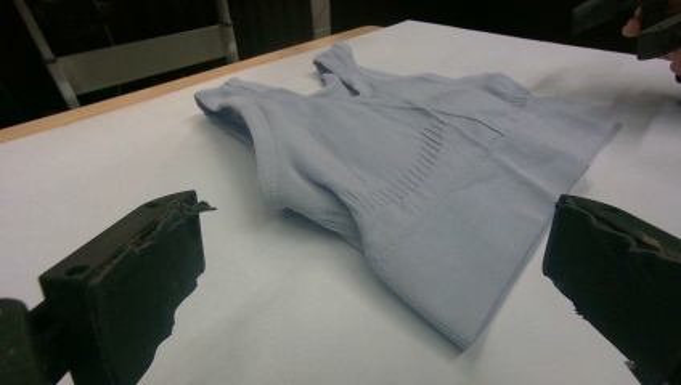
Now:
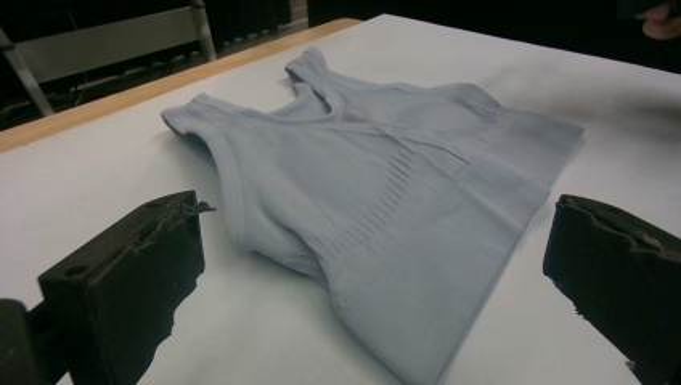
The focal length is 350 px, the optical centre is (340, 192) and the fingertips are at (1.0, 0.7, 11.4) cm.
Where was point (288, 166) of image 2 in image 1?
[320, 132]
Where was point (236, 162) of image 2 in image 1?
[270, 126]
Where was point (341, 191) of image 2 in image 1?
[373, 156]
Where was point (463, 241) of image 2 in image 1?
[499, 206]
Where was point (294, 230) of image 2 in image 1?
[327, 186]
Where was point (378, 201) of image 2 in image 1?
[410, 166]
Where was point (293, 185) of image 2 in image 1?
[325, 149]
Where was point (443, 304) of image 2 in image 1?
[481, 263]
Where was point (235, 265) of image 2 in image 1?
[265, 226]
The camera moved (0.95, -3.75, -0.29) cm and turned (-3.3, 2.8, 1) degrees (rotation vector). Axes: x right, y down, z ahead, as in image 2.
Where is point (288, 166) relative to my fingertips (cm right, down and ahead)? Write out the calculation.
In image 1: (320, 132)
Lens distortion: small
Corrected for the turn = (320, 132) rotated by (3.3, -2.8, -1) degrees = (301, 111)
Shift in y = 111 - 166 = -55 px
Pixels from centre = 111 - 192 = -81 px
Depth = (focal length * move down - pixels from centre * move ahead) / shift = (350 * (-3.75) - (-81) * (-0.29)) / (-55) = (-1312.5 - 23.49) / (-55) = -1335.99 / (-55) = 24.3 cm
Right of the camera = (x - centre x) * depth / focal length = (288 - 340) * 24.3 / 350 = -3.6 cm
Down from the camera = (y - centre y) * depth / focal length = (166 - 192) * 24.3 / 350 = -1.8 cm
From the fingertips = (right, down, depth) - fingertips = (-3.6, -1.8, 24.3) - (1.0, 0.7, 11.4) = (-4.6, -2.5, 12.9) cm
Between the fingers? no
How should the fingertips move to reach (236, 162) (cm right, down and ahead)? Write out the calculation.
In image 1: (270, 126)
Lens distortion: small
Corrected for the turn = (270, 126) rotated by (3.3, -2.8, -1) degrees = (250, 105)
Shift in y = 105 - 162 = -57 px
Pixels from centre = 105 - 192 = -87 px
Depth = (focal length * move down - pixels from centre * move ahead) / shift = (350 * (-3.75) - (-87) * (-0.29)) / (-57) = (-1312.5 - 25.23) / (-57) = -1337.73 / (-57) = 23.5 cm
Right of the camera = (x - centre x) * depth / focal length = (236 - 340) * 23.5 / 350 = -7.0 cm
Down from the camera = (y - centre y) * depth / focal length = (162 - 192) * 23.5 / 350 = -2.0 cm
From the fingertips = (right, down, depth) - fingertips = (-7.0, -2.0, 23.5) - (1.0, 0.7, 11.4) = (-8.0, -2.7, 12.1) cm
Between the fingers? no
